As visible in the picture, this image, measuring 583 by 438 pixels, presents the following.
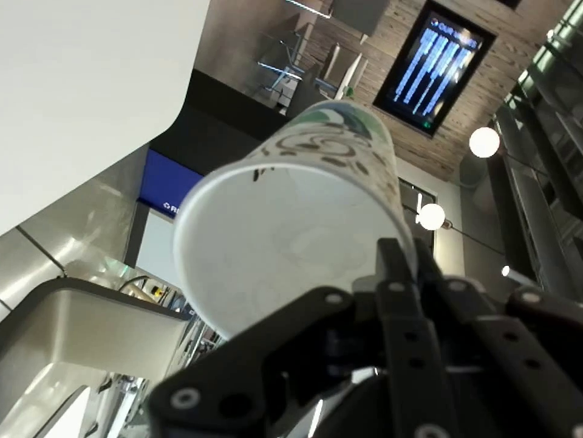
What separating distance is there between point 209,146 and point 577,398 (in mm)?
2201

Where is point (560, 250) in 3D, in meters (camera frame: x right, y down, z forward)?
(2.338, 0.272, 3.738)

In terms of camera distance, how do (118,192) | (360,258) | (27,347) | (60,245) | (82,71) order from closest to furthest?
(360,258) < (82,71) < (27,347) < (60,245) < (118,192)

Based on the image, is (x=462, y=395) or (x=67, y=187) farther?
(x=67, y=187)

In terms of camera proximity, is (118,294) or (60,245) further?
(60,245)

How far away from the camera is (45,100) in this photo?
42.4 centimetres

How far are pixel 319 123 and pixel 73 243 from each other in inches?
94.14

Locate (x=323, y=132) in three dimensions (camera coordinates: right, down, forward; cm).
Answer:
(1.3, -3.4, 17.6)

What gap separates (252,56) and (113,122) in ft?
10.67

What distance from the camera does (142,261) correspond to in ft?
9.76

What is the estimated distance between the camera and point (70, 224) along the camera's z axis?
221.5cm

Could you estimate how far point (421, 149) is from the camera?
223.66 inches

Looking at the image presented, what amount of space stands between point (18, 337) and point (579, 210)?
427.3cm

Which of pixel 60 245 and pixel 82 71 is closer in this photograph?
pixel 82 71

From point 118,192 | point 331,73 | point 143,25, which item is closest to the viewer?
point 143,25

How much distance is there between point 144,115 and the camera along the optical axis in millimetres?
625

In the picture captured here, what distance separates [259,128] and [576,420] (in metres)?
2.10

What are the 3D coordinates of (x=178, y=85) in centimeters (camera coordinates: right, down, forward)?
(-16.7, -19.9, 67.6)

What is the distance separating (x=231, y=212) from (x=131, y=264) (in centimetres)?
310.0

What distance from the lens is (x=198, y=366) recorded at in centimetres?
9.5

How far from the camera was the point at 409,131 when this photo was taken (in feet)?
18.19

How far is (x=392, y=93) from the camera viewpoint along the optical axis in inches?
203.31

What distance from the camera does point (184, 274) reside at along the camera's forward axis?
17.5 centimetres
